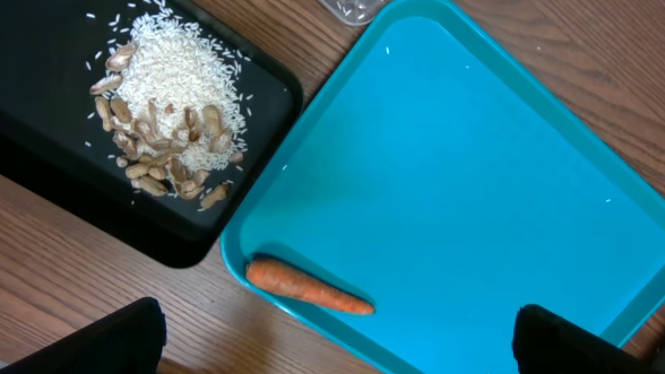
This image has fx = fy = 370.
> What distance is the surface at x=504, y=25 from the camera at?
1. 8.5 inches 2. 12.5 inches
2. 12.5 inches
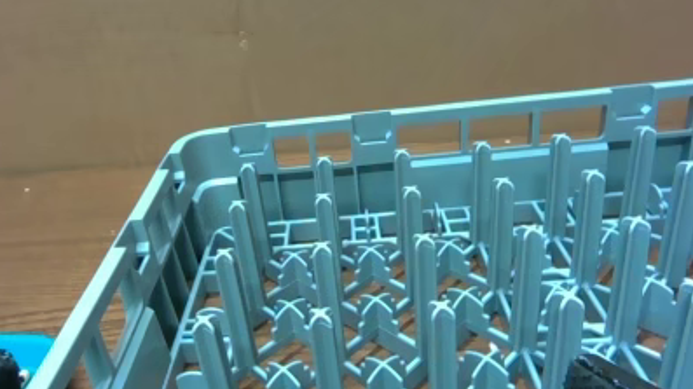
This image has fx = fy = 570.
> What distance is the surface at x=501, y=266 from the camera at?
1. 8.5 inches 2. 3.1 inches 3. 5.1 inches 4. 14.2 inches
4. 14.2 inches
